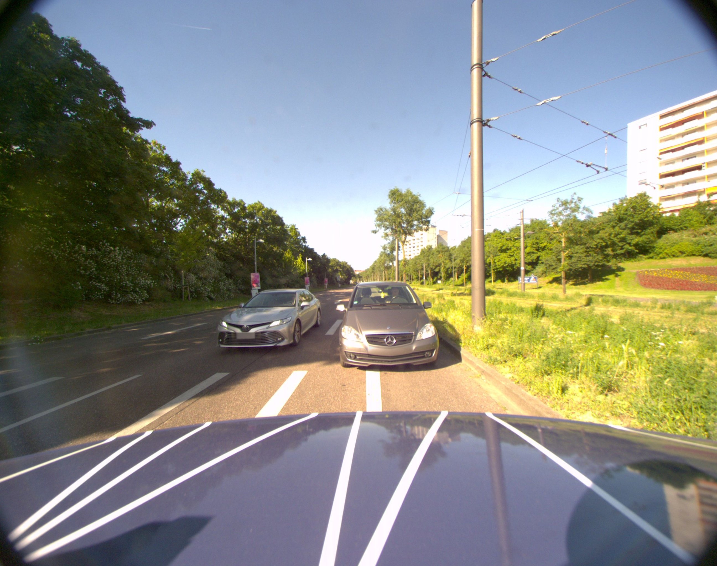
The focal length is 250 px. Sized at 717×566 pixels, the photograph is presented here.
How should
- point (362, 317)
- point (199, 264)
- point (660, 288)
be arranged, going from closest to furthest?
1. point (362, 317)
2. point (199, 264)
3. point (660, 288)

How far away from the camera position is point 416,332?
14.3 feet

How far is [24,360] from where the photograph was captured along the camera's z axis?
642 centimetres

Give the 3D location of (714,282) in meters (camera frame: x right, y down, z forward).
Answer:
(36.66, -0.37, 26.01)

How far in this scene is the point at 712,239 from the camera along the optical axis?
30880 mm

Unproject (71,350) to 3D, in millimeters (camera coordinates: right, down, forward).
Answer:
(-8469, 1890, 7385)

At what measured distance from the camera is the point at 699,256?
105 feet

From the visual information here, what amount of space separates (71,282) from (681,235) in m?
62.7

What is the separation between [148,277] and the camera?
656 inches

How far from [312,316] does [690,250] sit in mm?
50415

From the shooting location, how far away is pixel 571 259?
3270 centimetres

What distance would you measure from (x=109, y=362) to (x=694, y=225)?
59.9 m

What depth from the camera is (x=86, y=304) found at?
13.1 m

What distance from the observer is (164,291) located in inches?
674

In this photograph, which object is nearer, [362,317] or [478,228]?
[362,317]

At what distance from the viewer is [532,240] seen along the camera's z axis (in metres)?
46.2

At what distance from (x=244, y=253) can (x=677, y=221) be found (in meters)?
60.1

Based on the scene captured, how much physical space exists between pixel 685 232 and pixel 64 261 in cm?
6346

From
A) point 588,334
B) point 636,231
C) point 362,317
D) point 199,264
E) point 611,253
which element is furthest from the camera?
point 636,231

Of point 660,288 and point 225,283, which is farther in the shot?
point 660,288

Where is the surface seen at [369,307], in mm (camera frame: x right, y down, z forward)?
(244, 528, 6037)

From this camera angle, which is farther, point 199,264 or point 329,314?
point 199,264

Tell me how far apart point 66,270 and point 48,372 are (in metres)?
11.0
